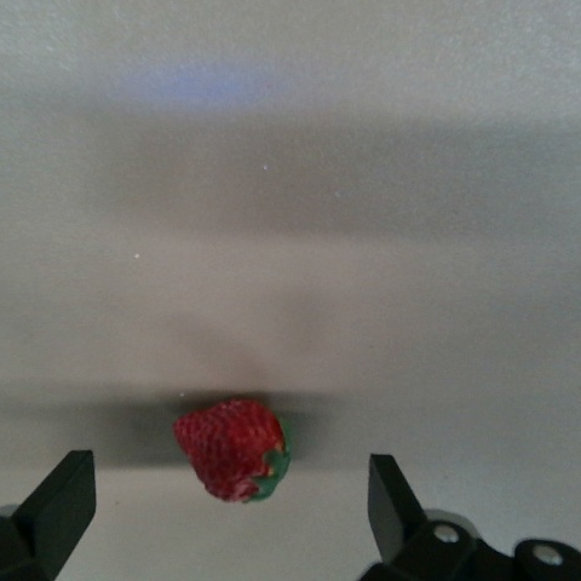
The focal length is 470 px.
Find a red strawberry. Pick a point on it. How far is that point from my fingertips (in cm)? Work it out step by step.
Where the fingertips would meet: pixel (236, 462), depth ~ 16.4 cm
Red strawberry: pixel (233, 442), depth ~ 14.5 cm
Ahead = object depth - fingertip depth = 14.5 - 16.4 = -1.9 cm
Right of the fingertips ~ 0.0 cm
Down from the fingertips ~ -1.3 cm
Straight-line distance = sqrt(ahead**2 + right**2 + down**2) = sqrt((-1.9)**2 + 0.0**2 + (-1.3)**2) = 2.3 cm
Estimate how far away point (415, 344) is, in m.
0.157
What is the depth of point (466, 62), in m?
0.125
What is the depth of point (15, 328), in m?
0.147
